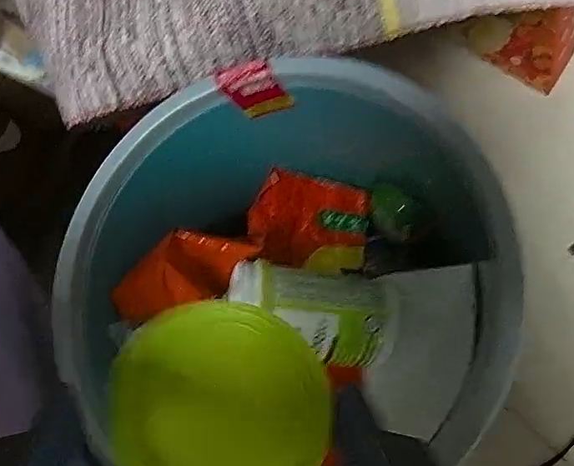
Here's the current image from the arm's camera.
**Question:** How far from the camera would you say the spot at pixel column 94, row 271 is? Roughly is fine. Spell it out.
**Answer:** twenty-seven centimetres

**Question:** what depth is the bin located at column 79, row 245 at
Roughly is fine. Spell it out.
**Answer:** twenty-six centimetres

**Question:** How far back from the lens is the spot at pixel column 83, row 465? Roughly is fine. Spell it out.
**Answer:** twenty-one centimetres

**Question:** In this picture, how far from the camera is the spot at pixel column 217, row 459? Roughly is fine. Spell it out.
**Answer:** eleven centimetres

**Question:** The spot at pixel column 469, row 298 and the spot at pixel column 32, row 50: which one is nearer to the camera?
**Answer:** the spot at pixel column 469, row 298

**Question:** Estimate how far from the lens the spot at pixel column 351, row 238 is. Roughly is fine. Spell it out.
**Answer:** thirty-four centimetres

